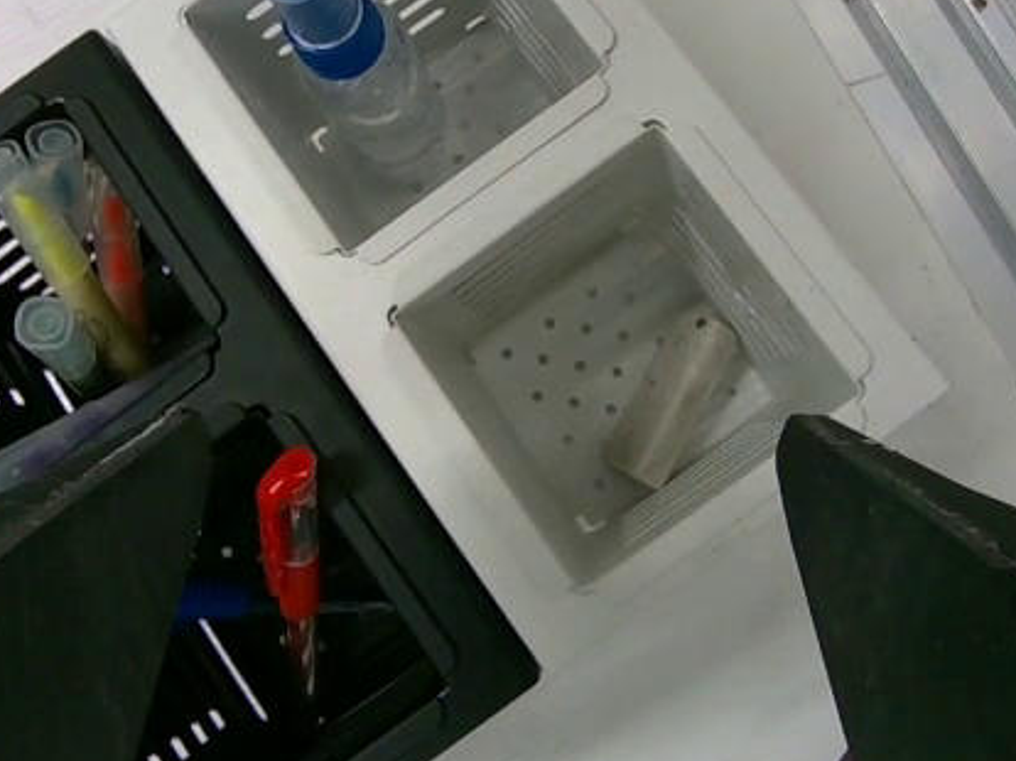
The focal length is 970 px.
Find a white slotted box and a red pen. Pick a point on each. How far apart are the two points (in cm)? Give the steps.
White slotted box: pixel (442, 276), depth ~ 21.8 cm
Red pen: pixel (285, 497), depth ~ 20.0 cm
Difference across the image ~ 5.6 cm
Depth difference = 21.8 - 20.0 = 1.8 cm
Total distance = sqrt(difference across the image**2 + depth difference**2) = sqrt(5.6**2 + 1.8**2) = 5.9 cm
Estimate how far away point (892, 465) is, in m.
0.114
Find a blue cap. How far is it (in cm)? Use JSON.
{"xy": [330, 18], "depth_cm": 21.5}
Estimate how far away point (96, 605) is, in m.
0.111
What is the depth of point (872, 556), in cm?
11.1
